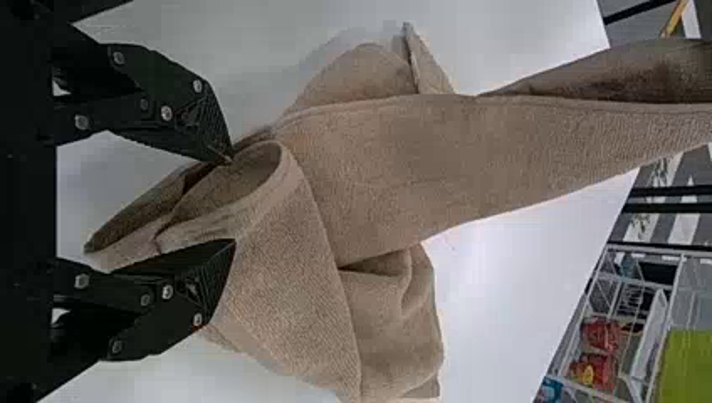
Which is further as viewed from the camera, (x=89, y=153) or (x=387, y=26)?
(x=387, y=26)

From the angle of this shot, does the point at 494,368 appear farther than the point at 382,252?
Yes

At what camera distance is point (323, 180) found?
27.4 centimetres

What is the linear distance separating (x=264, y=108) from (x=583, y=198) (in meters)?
0.557

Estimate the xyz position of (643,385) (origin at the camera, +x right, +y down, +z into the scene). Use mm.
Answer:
(1201, 789, 1538)

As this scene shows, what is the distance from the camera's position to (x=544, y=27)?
1.759 ft

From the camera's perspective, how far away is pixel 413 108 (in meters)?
0.268

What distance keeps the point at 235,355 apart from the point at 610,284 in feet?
7.694

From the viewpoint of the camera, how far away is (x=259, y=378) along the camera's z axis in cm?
27.9

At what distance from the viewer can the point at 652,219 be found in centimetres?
313.8

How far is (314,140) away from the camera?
0.269m

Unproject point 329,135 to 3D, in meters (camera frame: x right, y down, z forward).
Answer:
(-0.023, -0.048, 0.271)

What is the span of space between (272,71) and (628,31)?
3.518 meters

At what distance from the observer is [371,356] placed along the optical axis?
11.54 inches

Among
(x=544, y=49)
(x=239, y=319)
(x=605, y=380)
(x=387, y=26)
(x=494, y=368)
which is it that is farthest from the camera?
(x=605, y=380)

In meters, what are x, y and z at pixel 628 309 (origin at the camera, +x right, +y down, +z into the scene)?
(1.596, 0.656, 2.156)

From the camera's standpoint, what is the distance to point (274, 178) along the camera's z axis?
219 millimetres

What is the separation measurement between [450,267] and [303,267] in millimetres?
227

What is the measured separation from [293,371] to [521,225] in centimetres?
37.8

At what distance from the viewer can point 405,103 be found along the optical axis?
270 mm

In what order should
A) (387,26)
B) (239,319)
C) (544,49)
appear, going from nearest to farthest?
(239,319), (387,26), (544,49)

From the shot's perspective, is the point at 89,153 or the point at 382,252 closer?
the point at 89,153

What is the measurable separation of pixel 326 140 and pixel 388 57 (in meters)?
0.105
